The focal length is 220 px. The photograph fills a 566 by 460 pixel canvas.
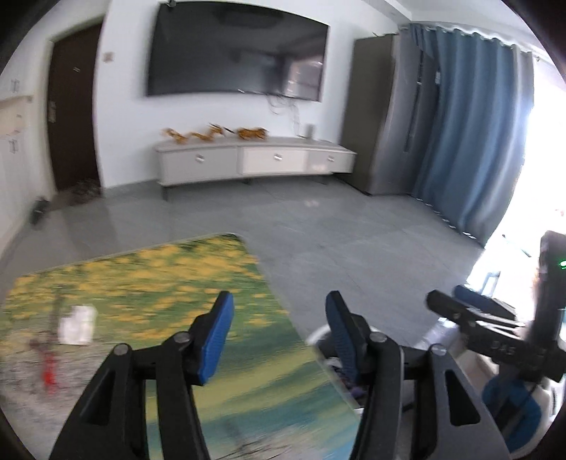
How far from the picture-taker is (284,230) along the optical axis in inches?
52.76

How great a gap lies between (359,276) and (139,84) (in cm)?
206.9

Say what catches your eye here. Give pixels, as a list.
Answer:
- white scrap (77, 325)

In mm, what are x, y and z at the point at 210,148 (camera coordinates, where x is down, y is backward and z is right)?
(-660, -1446, -511)

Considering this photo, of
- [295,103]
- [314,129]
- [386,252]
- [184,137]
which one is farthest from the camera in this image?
[314,129]

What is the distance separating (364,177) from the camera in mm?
2007

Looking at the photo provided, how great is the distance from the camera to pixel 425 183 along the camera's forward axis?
2.099 m

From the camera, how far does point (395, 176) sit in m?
2.012

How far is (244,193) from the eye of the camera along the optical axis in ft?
5.638

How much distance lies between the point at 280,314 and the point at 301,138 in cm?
203.7

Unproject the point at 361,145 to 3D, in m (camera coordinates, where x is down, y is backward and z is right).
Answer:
(-0.933, -1.943, 0.823)

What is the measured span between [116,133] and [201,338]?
1975mm

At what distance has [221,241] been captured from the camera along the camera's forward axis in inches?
16.37

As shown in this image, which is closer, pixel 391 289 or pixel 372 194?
pixel 391 289

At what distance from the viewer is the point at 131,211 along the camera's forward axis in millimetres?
1319

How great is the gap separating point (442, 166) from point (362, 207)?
1.189 m

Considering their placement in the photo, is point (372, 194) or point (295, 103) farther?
point (372, 194)

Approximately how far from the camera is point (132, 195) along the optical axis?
1.514 meters
